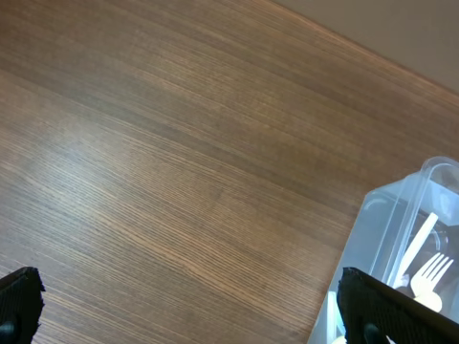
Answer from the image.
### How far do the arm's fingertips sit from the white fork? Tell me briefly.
Distance from the fingertips to the white fork: 37.7 cm.

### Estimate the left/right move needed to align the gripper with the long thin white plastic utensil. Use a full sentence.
Centering the tool tip on the long thin white plastic utensil calls for a sideways translation of 26.6 cm right.

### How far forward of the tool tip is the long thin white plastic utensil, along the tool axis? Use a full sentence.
The approach-axis offset between the TCP and the long thin white plastic utensil is 21.8 cm.

